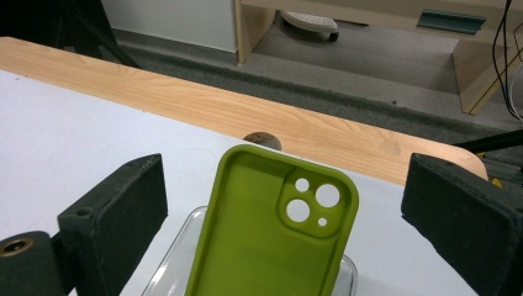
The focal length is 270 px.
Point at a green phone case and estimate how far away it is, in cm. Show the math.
Pixel: (271, 247)
Opposite edges: (206, 216), (342, 253)
Span in pixels = sqrt((342 - 206)**2 + (253 - 216)**2) = 141 px
Actual span ~ 7.4 cm
Depth = focal length * actual span / span in pixels = 270 * 7.4 / 141 = 14.2 cm
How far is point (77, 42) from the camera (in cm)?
133.2
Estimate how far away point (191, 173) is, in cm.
26.9
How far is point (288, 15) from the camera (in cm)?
163.5
